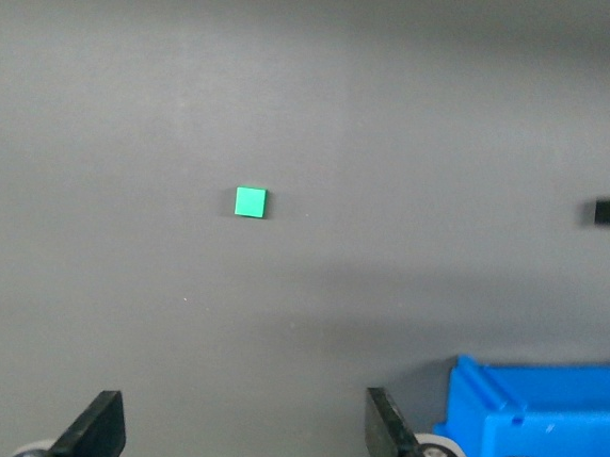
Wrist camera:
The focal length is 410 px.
Looking at the green cube at (250,203), how wide is it? In millimeters, please. Answer in JSON.
Answer:
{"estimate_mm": 40}
Farther one, the grey mat at (89,160) or the blue bin at (530,409)? Answer in JSON.
Answer:
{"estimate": "grey mat"}
Report the depth value at the green cube at (250,203). In millimeters, please. Answer in JSON.
Answer:
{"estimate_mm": 530}
